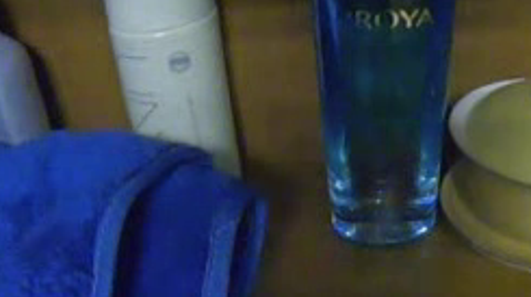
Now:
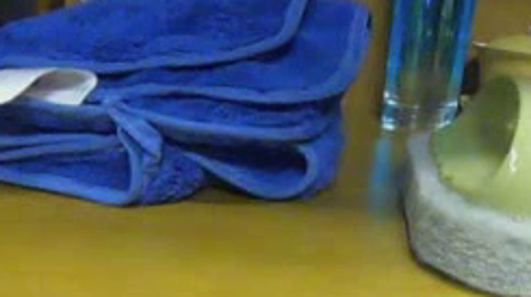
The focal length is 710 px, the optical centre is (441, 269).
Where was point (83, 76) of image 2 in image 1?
out of view
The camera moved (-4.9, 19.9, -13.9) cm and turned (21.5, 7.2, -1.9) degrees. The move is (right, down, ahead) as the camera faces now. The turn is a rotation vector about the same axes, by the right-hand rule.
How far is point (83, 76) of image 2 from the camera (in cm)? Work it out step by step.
Same point in image 1: out of view, so can't triangulate
Estimated depth ≈ 22.4 cm
